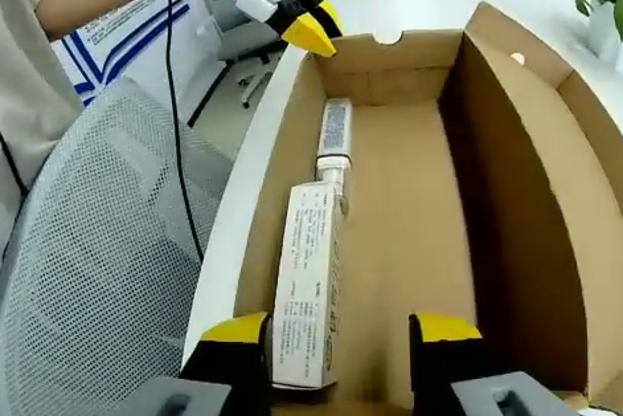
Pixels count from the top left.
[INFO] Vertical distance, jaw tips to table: 0.061 m
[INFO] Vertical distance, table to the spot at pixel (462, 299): 0.000 m
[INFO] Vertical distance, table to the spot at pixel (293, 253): 0.064 m
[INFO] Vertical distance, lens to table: 0.196 m
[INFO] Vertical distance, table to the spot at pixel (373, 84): 0.034 m
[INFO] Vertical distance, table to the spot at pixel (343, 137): 0.030 m
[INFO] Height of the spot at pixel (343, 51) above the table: 0.076 m
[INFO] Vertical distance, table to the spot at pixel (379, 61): 0.061 m
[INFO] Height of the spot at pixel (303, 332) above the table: 0.063 m
